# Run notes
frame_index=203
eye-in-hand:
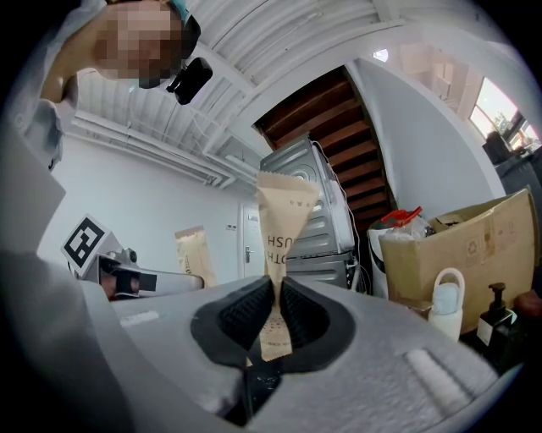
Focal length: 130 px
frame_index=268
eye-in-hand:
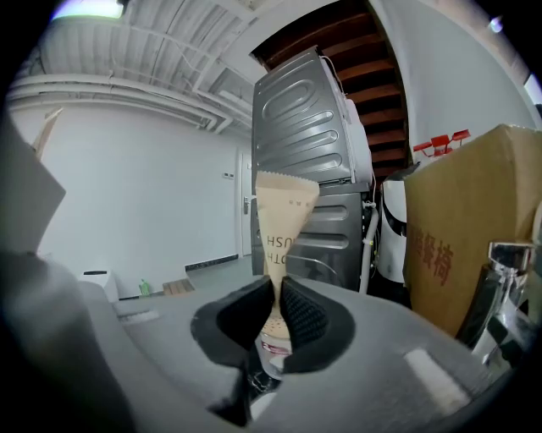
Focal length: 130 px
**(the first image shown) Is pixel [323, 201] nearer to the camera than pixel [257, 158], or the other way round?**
pixel [323, 201]

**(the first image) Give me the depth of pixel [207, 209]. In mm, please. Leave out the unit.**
2117

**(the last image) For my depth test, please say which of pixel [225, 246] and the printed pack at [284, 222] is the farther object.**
pixel [225, 246]

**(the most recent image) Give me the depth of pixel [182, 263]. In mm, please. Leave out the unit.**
1574

